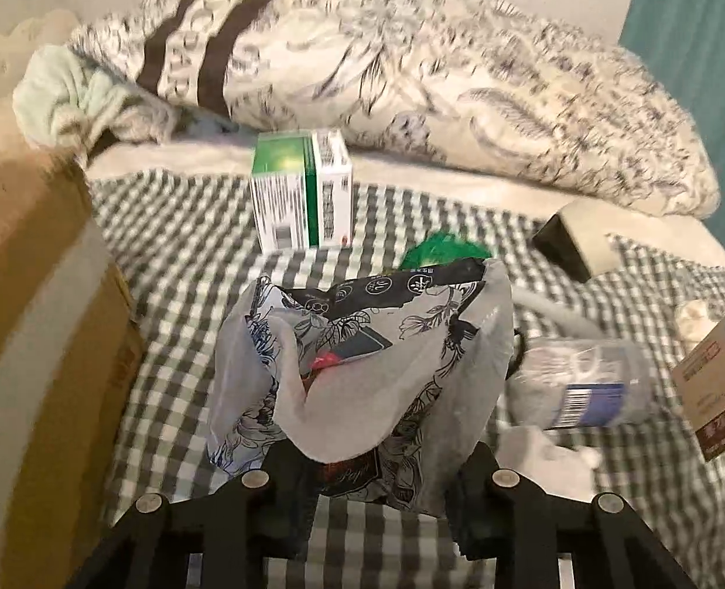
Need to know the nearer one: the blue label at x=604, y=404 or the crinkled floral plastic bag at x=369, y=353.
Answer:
crinkled floral plastic bag
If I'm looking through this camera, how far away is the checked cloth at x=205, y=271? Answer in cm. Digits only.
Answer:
27.1
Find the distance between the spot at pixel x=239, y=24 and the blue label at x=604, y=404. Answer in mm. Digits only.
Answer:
489
